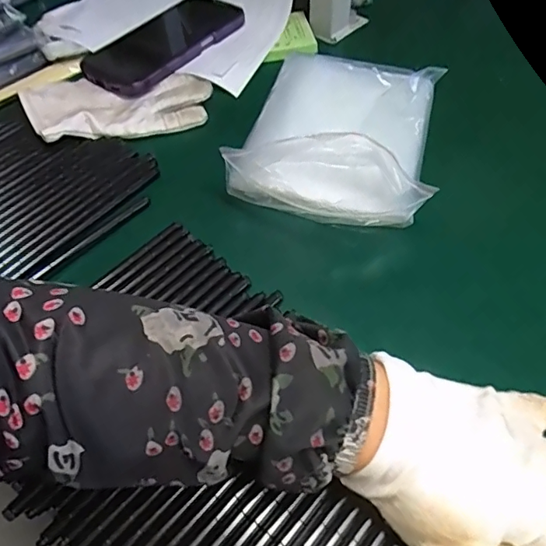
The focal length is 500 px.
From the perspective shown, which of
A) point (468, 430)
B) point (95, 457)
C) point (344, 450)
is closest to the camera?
point (95, 457)

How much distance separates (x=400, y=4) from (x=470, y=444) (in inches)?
20.02

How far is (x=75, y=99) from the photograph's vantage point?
45.6 centimetres

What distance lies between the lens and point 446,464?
0.223 meters

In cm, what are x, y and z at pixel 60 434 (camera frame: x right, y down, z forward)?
(-7.5, 5.7, 17.8)

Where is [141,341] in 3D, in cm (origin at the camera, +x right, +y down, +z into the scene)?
(-5.0, 2.6, 19.2)

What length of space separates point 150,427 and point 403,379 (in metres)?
0.118

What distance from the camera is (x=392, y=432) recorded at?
21.9cm

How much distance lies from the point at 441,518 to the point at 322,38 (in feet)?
1.520

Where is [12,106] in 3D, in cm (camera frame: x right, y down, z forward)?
(-24.1, -15.4, 46.6)

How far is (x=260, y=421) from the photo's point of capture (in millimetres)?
204

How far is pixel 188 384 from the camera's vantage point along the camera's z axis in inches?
7.63

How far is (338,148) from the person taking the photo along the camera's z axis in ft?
1.172

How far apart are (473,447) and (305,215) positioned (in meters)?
0.200

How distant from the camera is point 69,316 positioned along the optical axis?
186 mm

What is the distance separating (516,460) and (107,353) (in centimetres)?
19.3

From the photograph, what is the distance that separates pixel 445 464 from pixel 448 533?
0.028 m

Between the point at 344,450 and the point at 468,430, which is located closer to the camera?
the point at 344,450

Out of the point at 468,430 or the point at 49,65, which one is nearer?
the point at 468,430

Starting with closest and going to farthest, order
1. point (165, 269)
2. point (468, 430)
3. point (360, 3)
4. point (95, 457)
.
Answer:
point (95, 457)
point (468, 430)
point (165, 269)
point (360, 3)

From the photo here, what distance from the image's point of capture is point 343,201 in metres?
0.354

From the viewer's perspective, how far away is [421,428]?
227 mm

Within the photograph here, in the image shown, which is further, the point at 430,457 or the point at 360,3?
the point at 360,3
